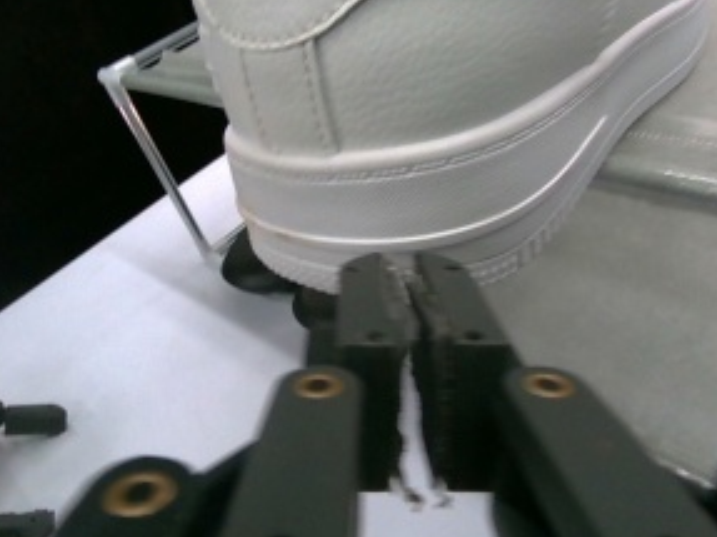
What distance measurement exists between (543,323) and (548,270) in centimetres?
4.9

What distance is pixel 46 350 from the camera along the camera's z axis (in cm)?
48.1

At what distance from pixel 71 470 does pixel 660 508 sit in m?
0.417

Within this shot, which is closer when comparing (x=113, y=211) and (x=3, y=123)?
(x=3, y=123)

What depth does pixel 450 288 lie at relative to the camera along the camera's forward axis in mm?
96

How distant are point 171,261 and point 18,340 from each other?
0.157 m

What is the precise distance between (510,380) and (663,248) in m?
0.365

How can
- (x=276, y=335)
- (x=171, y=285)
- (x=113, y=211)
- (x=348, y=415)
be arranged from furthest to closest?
(x=113, y=211) → (x=171, y=285) → (x=276, y=335) → (x=348, y=415)

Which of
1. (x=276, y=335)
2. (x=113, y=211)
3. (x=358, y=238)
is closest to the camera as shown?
(x=358, y=238)

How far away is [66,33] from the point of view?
1137 millimetres

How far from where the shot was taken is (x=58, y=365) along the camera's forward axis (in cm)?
46.1

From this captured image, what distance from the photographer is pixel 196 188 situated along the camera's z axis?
62.8cm

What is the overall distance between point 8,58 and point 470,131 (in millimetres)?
1265

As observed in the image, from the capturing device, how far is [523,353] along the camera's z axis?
347 millimetres

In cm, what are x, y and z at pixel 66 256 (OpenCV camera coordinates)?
(-68.6, -2.9, 125.7)

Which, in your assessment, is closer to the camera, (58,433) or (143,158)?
(58,433)

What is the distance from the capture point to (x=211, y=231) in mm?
554

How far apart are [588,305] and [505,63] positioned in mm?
294

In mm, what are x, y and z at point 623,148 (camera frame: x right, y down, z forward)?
(85, -39, 175)

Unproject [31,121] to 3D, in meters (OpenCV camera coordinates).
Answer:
(-0.693, -0.313, 1.130)

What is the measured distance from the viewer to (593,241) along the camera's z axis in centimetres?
40.3

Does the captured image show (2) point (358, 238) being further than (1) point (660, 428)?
No

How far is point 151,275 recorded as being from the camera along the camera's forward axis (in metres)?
0.524
